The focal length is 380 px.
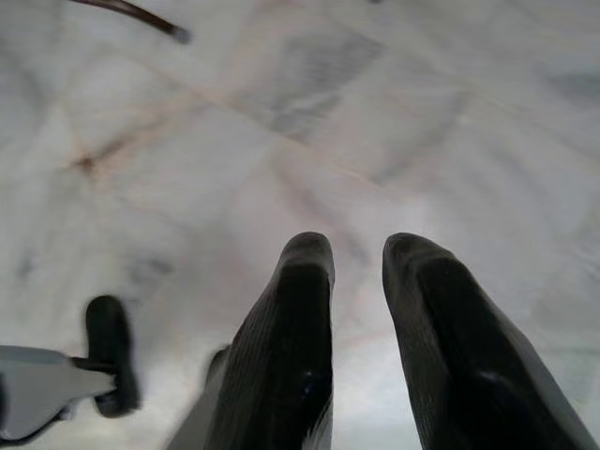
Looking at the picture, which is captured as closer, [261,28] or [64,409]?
[64,409]

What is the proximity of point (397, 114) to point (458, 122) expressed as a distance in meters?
0.13

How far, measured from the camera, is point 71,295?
649 millimetres

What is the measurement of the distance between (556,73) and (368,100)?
411 mm

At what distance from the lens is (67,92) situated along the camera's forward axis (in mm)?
778

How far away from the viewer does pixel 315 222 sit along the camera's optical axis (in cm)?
65.1

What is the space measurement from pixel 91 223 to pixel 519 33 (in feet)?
3.07

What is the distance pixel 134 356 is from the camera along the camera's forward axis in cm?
62.6

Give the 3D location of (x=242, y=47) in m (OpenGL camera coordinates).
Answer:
(-0.122, 0.357, -0.770)

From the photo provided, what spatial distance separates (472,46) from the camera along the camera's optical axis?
786 mm

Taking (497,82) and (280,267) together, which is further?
(497,82)

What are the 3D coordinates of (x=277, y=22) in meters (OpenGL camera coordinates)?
(-0.050, 0.414, -0.783)

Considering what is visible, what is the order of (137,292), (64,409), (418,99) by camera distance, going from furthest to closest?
(418,99) > (137,292) > (64,409)

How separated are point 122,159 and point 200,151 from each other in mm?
151

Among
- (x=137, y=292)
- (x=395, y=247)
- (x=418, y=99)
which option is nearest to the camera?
(x=395, y=247)

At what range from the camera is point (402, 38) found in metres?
0.78

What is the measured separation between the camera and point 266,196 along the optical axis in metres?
0.67

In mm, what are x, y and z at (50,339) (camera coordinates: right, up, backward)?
(-427, -201, -637)

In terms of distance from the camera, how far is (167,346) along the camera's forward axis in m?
0.62

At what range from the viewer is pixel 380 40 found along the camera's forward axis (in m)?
0.78

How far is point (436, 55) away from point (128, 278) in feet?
2.42

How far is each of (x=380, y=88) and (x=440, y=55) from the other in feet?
0.53
